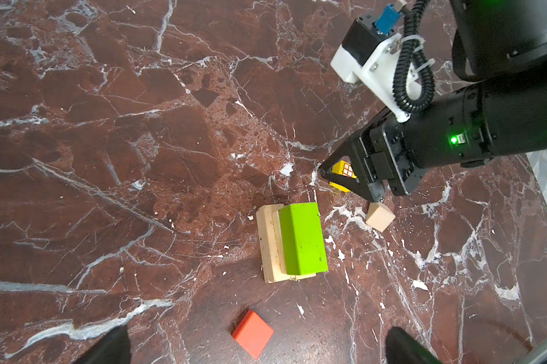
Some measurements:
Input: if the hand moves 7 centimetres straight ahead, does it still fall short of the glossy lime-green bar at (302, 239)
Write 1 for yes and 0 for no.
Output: 1
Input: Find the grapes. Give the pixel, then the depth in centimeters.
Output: Not visible
